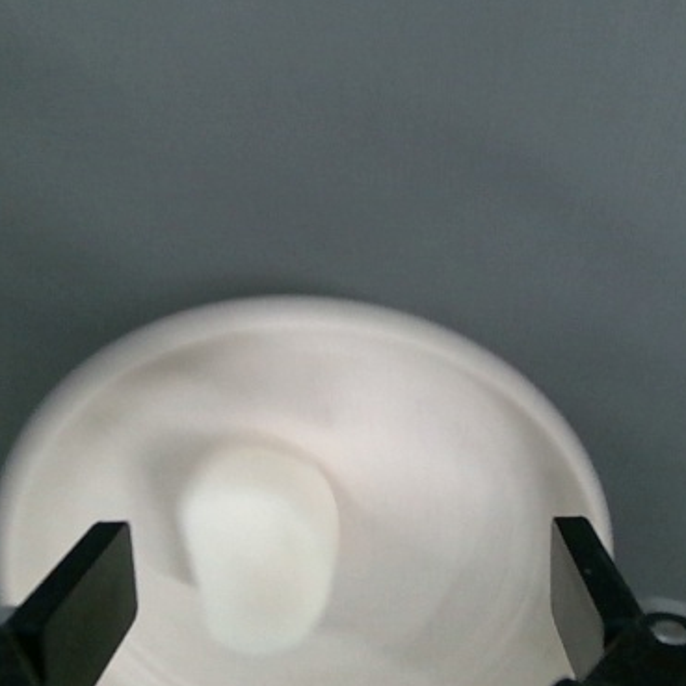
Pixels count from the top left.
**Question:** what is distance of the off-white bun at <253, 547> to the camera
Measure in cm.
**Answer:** It's 25 cm away.

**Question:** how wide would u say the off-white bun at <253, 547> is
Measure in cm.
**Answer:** Around 5 cm, I'd say.

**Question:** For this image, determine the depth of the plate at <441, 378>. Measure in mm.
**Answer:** 231 mm, roughly.

